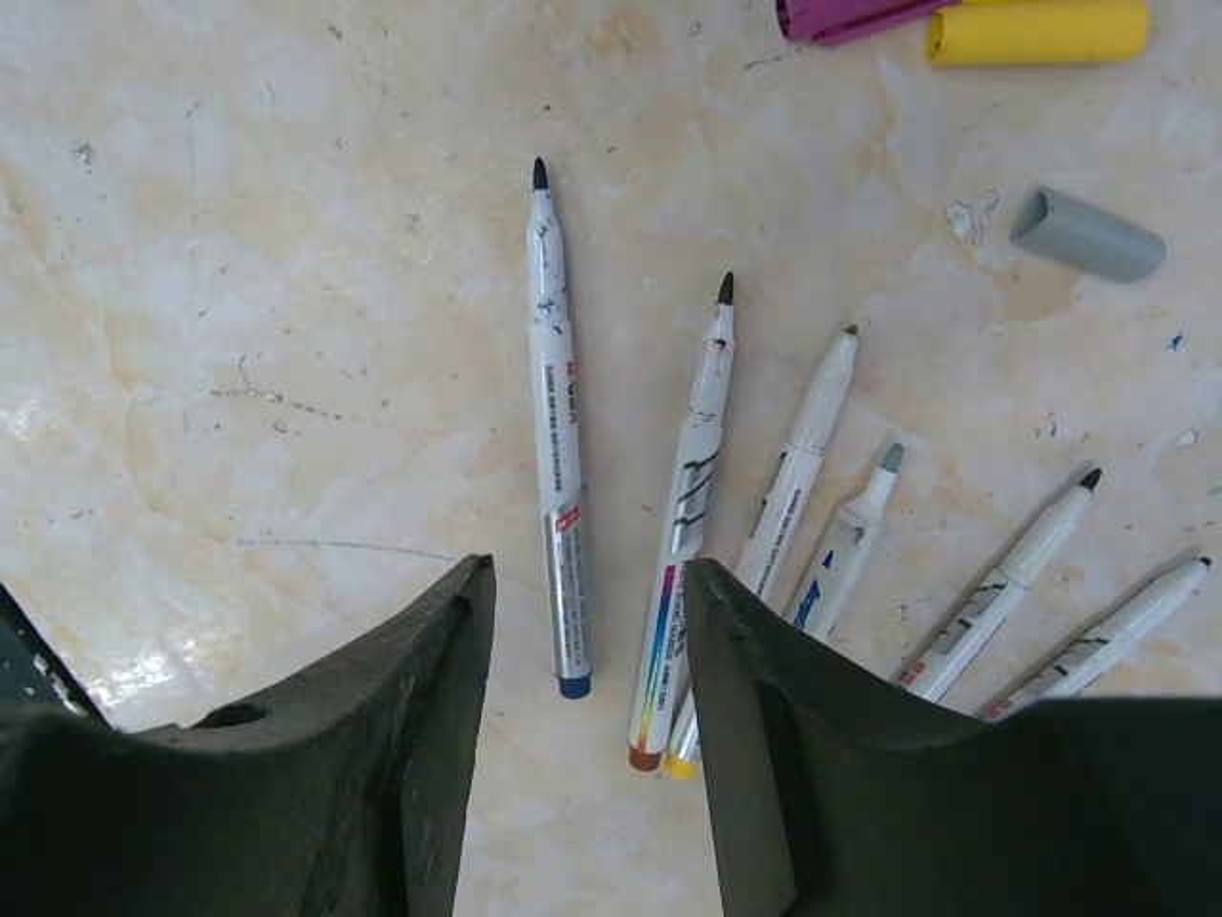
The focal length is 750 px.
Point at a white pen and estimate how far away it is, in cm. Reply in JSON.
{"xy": [659, 677], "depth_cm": 19.8}
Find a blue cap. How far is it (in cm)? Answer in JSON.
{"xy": [575, 688], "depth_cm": 19.9}
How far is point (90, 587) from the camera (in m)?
0.202
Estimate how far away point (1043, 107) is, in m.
0.165
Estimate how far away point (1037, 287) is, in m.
0.177
